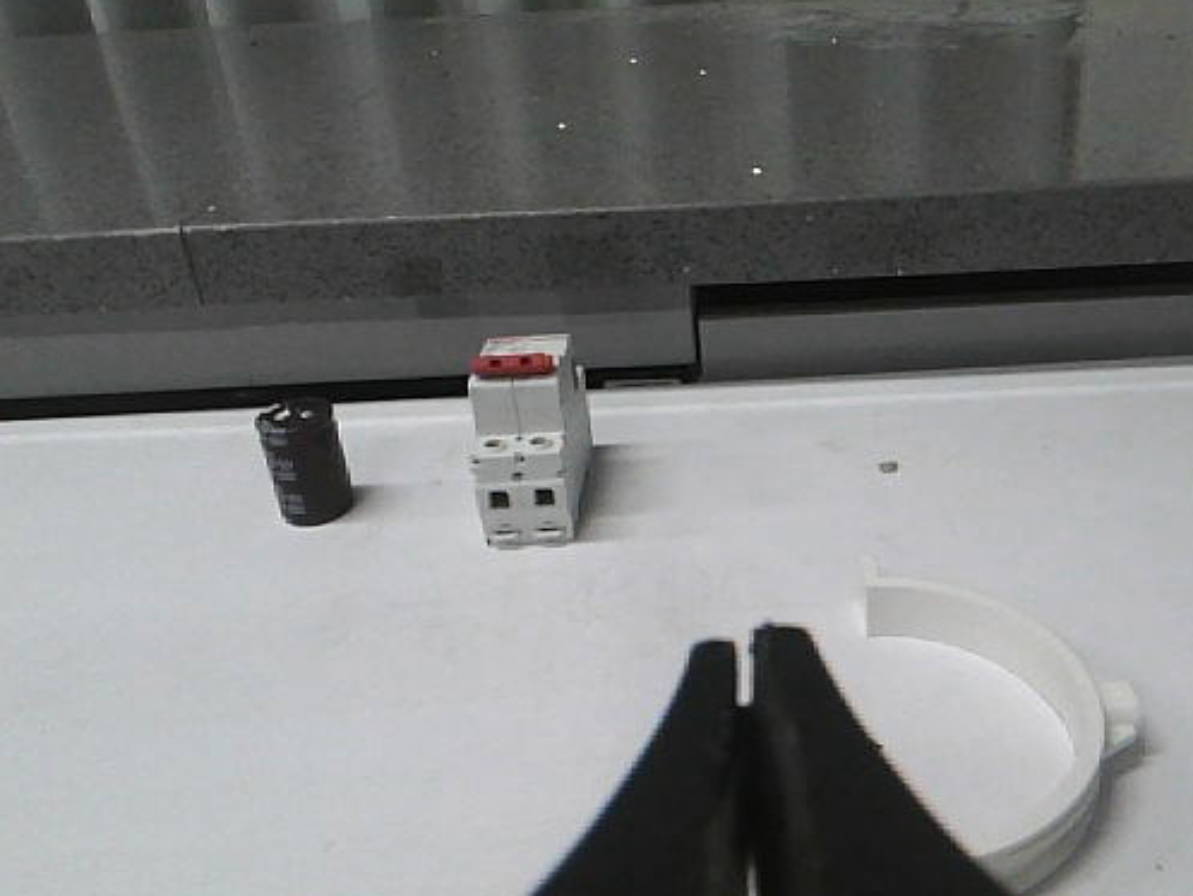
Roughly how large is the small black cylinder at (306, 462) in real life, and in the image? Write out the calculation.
Real span ≈ 5.2 cm
Edges: (289, 402), (323, 523)
Apparent span = √((323 - 289)² + (523 - 402)²) = 126 px
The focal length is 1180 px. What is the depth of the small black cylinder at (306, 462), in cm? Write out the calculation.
Depth = focal length × real span / apparent span = 1180 × 5.2 / 126 = 48.7 cm
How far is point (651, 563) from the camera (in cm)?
45.7
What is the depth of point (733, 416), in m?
0.558
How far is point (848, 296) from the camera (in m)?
0.586
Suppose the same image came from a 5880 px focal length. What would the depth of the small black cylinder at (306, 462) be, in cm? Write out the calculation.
Depth = focal length × real span / apparent span = 5880 × 5.2 / 126 = 242.7 cm
